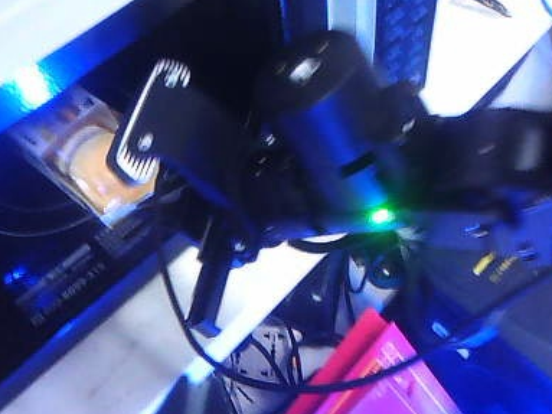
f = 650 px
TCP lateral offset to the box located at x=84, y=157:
5 in to the left
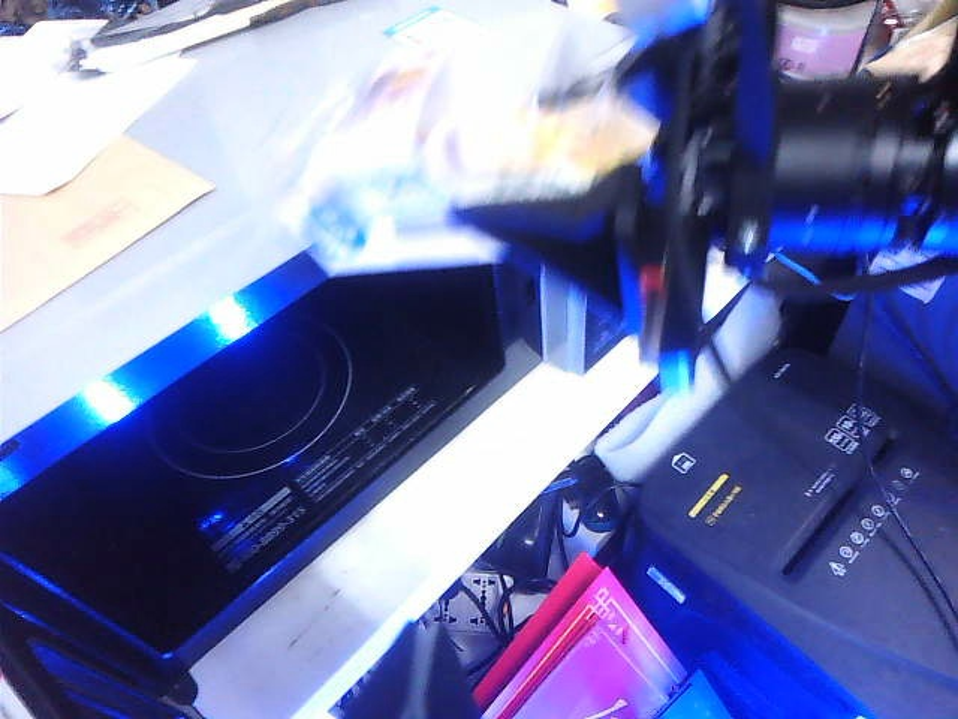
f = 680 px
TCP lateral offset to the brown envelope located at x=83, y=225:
8 in to the left
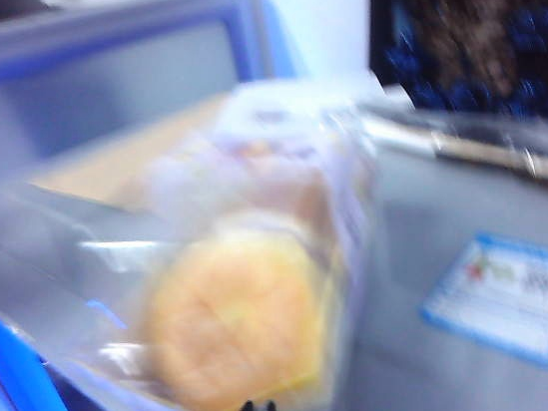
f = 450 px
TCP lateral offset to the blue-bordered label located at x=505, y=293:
3 in to the right
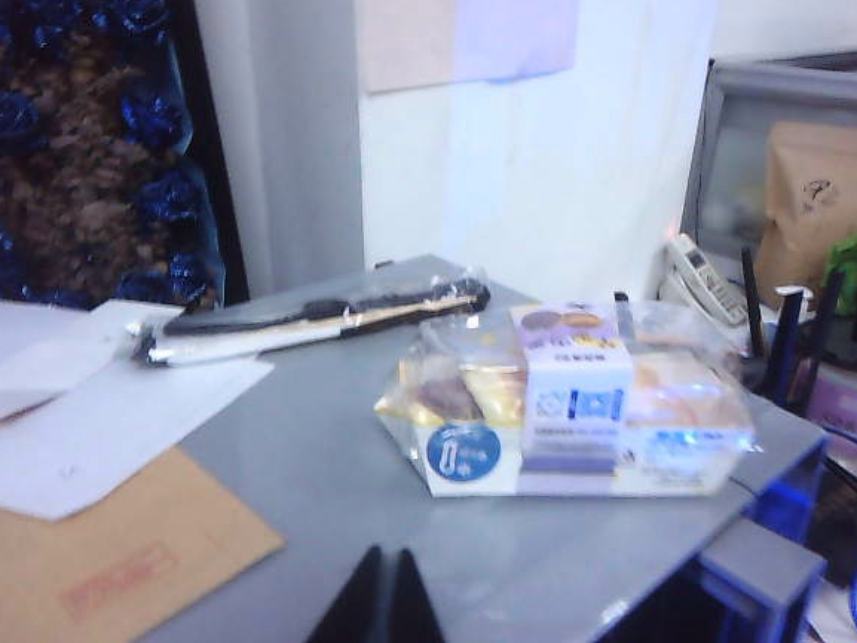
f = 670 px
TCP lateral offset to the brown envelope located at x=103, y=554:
5 in to the left
